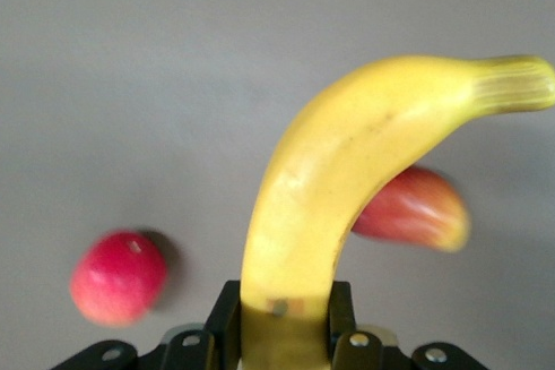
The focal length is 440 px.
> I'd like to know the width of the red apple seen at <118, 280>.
The red apple seen at <118, 280>: about 7.3cm.
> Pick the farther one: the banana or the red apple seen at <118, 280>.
The red apple is deeper.
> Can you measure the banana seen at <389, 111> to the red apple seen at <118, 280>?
They're about 31.9cm apart.
